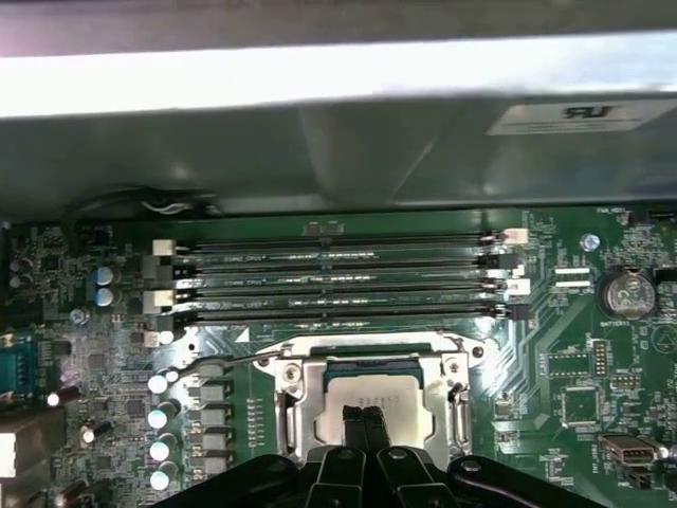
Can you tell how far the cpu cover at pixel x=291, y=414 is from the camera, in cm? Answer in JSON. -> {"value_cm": 17.8}
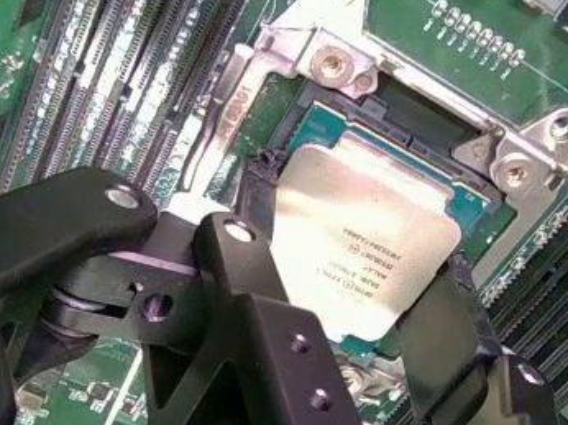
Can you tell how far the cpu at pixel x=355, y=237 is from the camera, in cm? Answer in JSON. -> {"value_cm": 14.6}
